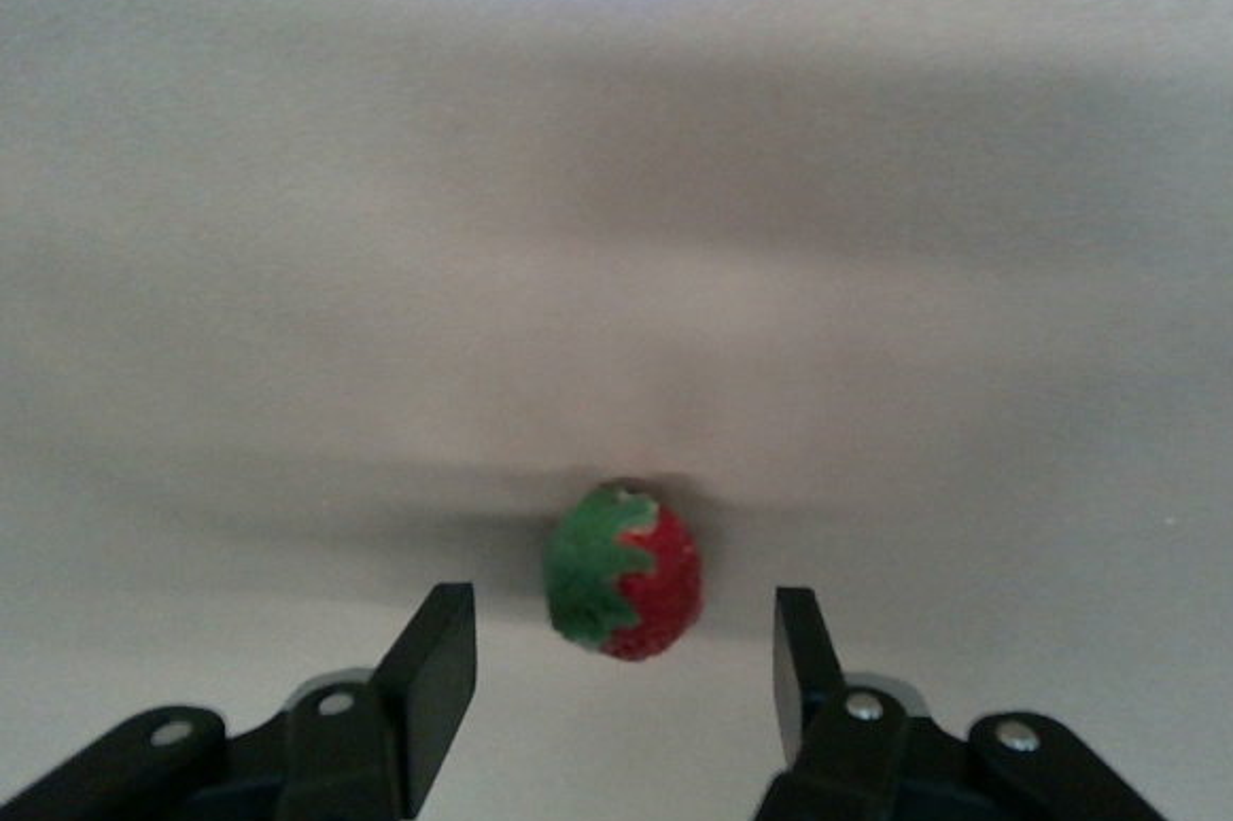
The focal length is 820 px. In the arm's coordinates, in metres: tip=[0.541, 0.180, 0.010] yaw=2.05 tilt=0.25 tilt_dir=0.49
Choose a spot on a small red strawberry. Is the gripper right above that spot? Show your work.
Small red strawberry: pixel (620, 567)
Spot straight below the gripper: (630, 626)
Offset right in the image ≈ -0.001 m
Offset up in the image ≈ 0.020 m
Image right, in the arm's axes = (cos(yaw), sin(yaw)) = (cos(2.05), sin(2.05)) = (-0.461, 0.887)
Image up, in the arm's axes = (-sin(yaw), cos(yaw)) = (-0.887, -0.461)
Move = offset right · image right + offset up · image up = -0.001 · (-0.461, 0.887) + 0.020 · (-0.887, -0.461) = (-0.017, -0.010) m
Goal = tip + move = (0.541, 0.180) + (-0.017, -0.010) = (0.524, 0.170) m
Length of the move = √((-0.017)² + (-0.010)²) = 0.01972 m
Lined up (within 0.02 m)? 0.01972 < 0.02, so yes
